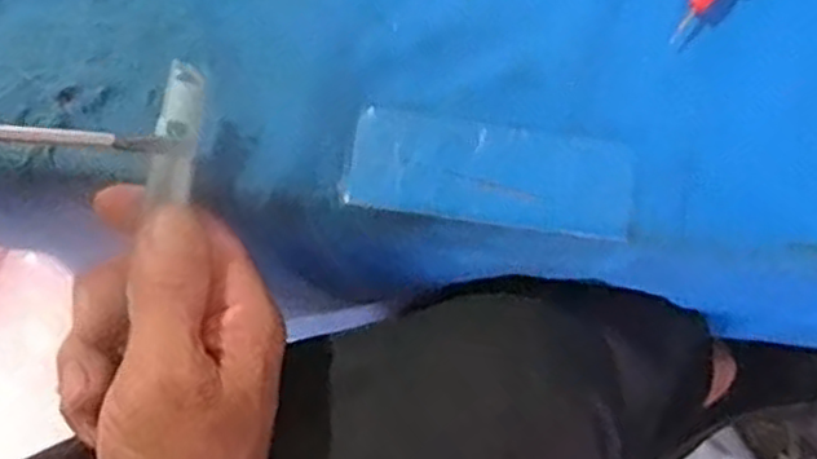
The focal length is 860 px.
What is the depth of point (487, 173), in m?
0.345
